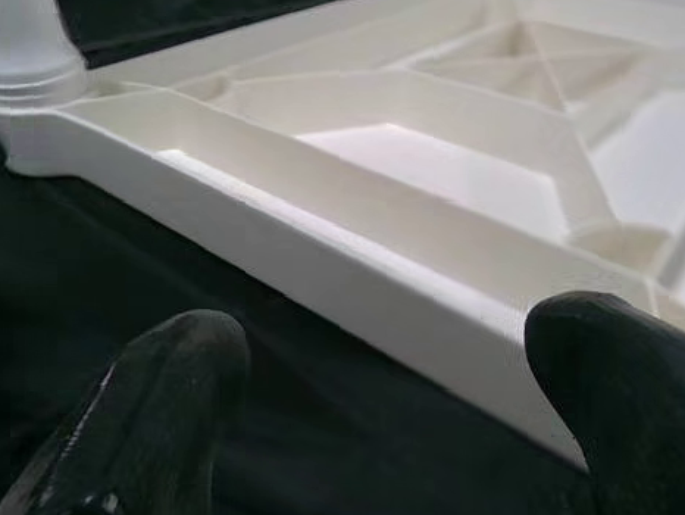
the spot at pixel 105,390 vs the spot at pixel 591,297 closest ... spot at pixel 105,390
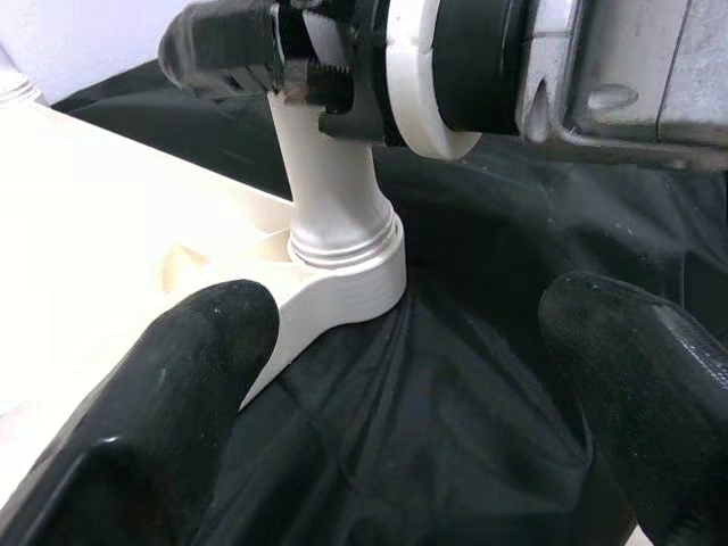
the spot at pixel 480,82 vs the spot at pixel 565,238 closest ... spot at pixel 480,82
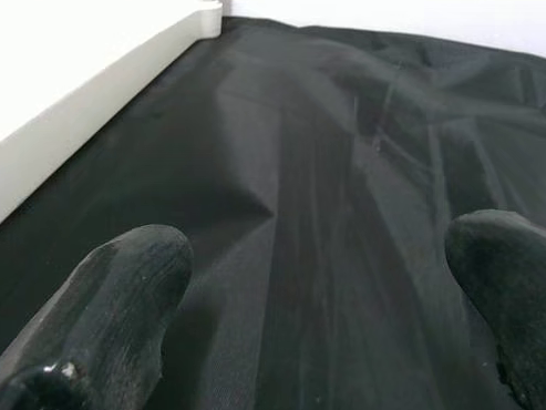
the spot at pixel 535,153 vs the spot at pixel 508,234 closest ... spot at pixel 508,234
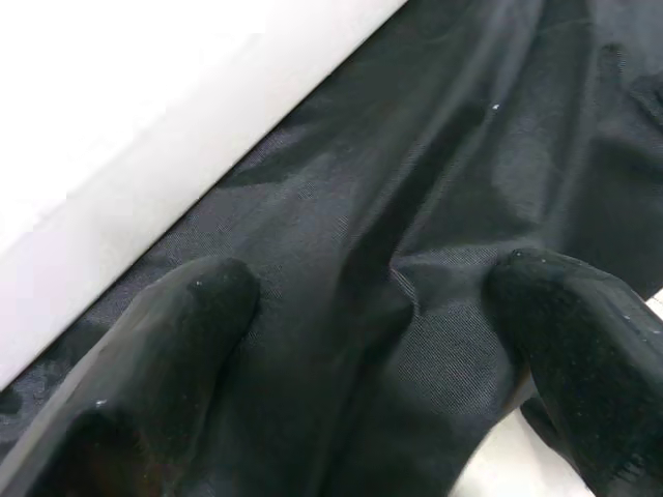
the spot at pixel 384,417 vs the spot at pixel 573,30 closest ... spot at pixel 384,417
